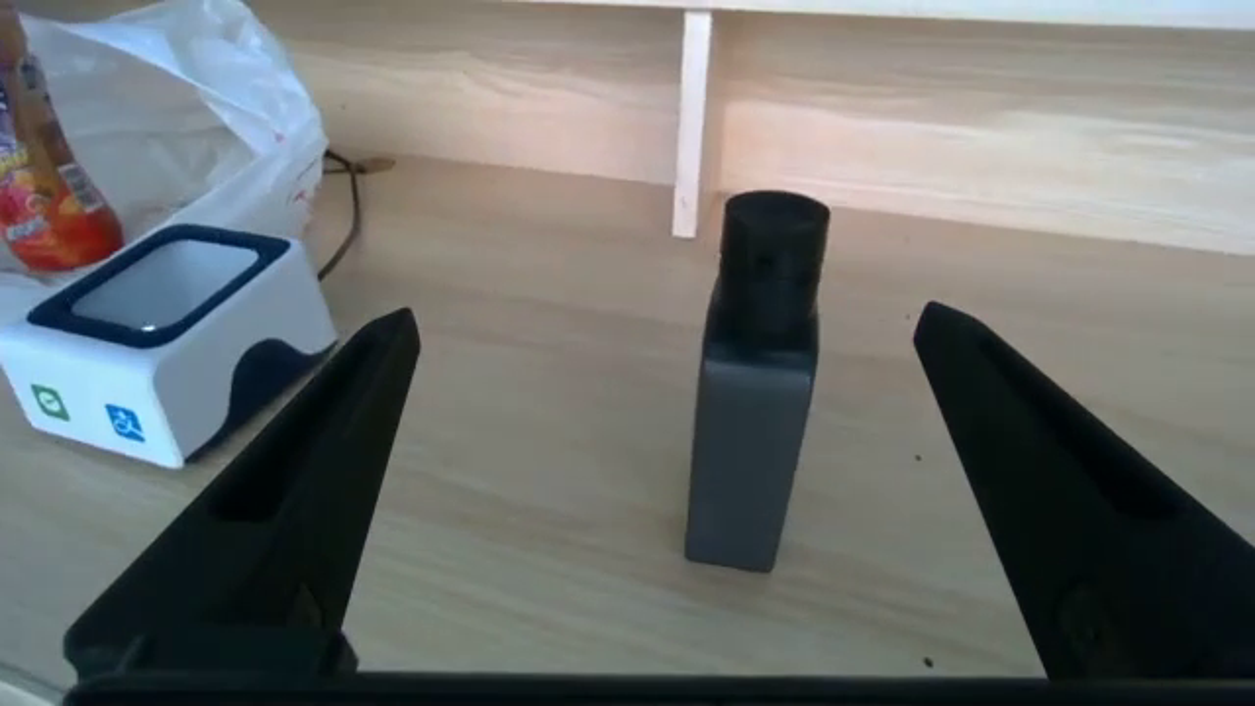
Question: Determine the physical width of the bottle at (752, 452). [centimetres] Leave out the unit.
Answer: 3.4

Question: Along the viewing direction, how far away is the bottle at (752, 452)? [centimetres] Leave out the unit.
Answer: 20.7

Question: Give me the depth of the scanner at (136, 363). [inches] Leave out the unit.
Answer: 10.8

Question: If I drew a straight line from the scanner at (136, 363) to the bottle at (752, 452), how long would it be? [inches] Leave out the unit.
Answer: 10.2

